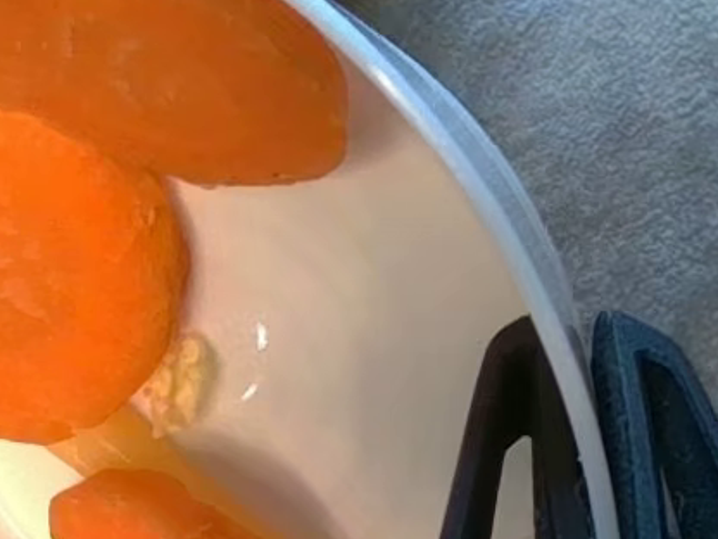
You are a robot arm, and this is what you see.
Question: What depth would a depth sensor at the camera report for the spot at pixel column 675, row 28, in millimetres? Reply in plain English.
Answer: Its depth is about 770 mm.

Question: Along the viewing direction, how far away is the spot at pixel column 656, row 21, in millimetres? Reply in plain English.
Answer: I'd estimate 772 mm.

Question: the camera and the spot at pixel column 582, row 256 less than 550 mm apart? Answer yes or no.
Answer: No.

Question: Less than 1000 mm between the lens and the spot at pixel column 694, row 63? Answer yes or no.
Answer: Yes.

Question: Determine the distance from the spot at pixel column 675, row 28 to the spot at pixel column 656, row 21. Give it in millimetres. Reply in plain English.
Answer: 14 mm

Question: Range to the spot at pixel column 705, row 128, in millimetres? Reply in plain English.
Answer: I'd estimate 775 mm.

